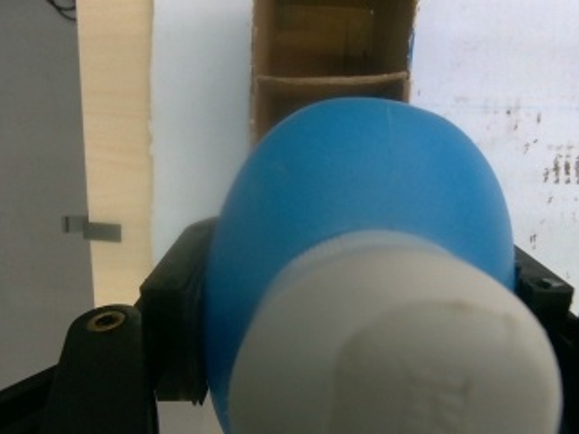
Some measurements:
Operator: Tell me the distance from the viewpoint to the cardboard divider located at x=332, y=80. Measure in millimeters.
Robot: 246
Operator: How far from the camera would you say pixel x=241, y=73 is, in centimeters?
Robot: 40.8
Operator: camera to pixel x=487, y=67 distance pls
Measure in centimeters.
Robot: 39.2
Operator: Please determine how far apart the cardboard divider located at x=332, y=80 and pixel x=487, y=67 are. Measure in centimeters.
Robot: 23.6
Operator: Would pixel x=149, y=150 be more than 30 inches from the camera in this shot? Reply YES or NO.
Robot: NO
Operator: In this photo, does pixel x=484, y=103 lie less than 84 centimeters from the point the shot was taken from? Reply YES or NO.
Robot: YES
